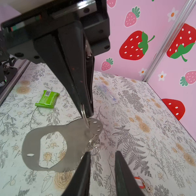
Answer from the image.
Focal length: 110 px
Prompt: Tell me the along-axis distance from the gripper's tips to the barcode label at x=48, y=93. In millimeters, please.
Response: 280 mm from the fingertips.

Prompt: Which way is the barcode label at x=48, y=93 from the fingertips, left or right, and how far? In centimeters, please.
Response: Probably 18.3 cm left.

